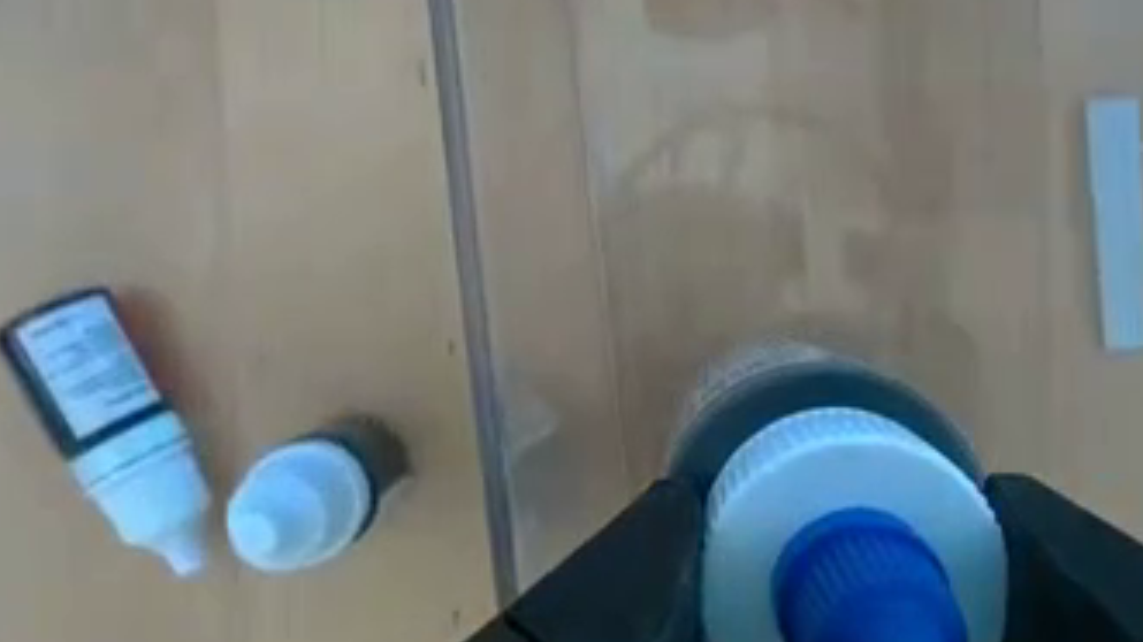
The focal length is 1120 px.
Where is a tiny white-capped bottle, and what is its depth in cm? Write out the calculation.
Location: (112, 422)
Endpoints: (46, 306), (195, 574)
Size in the image = √((195 - 46)² + (574 - 306)²) = 307 px
True size ≈ 4.8 cm
Depth = focal length · true size / size in the image = 1120 · 4.8 / 307 = 17.5 cm
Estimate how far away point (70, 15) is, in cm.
18.7
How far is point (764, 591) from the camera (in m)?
0.095
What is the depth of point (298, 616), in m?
0.194
